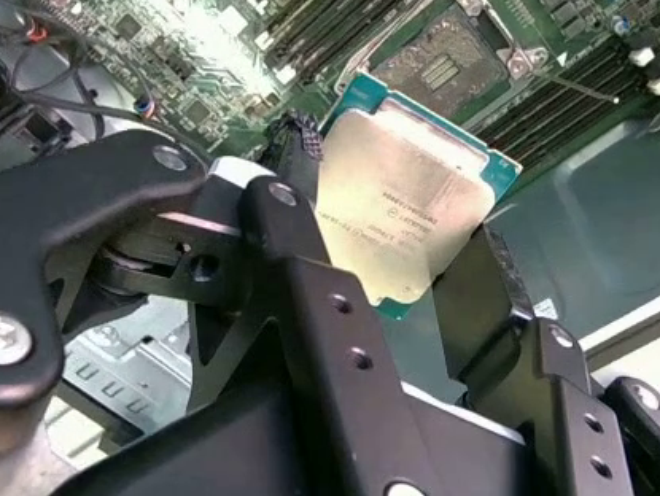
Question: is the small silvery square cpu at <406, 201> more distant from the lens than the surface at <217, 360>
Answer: Yes

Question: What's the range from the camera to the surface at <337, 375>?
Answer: Roughly 76 millimetres

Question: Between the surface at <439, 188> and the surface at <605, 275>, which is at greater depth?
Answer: The surface at <605, 275>

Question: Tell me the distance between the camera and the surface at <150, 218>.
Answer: Roughly 100 millimetres

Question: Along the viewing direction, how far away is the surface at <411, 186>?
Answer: Roughly 147 millimetres

